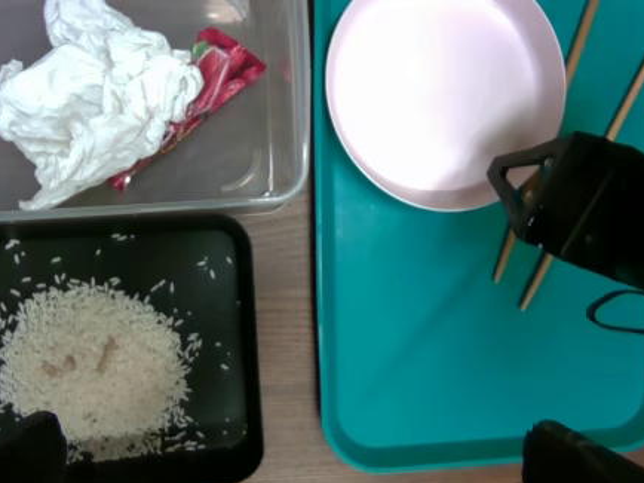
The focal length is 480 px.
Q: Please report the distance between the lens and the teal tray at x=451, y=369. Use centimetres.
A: about 38.9 cm
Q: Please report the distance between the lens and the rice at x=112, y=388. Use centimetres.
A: about 35.4 cm
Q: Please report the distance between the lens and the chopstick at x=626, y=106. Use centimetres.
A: about 39.1 cm
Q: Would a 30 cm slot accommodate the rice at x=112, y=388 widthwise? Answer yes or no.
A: yes
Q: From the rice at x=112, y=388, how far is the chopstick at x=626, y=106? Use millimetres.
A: about 464 mm
